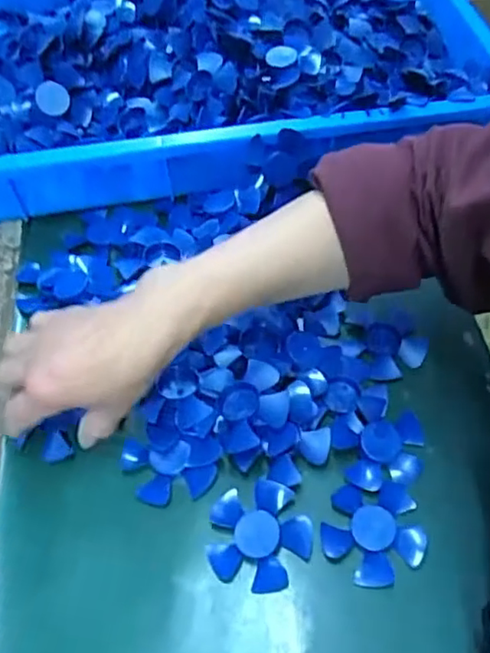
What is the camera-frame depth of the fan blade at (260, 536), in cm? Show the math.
Edge pixels: (261, 478), (261, 594)
True span across the view: about 8.1 cm
Span in pixels = 594 - 478 = 116 px
Focal length: about 600 px
Distance = focal length * true span / span in pixels = 600 * 8.1 / 116 = 41.9 cm
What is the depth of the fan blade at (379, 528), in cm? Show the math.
Edge pixels: (386, 481), (385, 589)
True span across the view: about 7.5 cm
Span in pixels = sqrt((386 - 385)^2 + (589 - 481)^2) = 108 px
Distance = focal length * true span / span in pixels = 600 * 7.5 / 108 = 41.7 cm
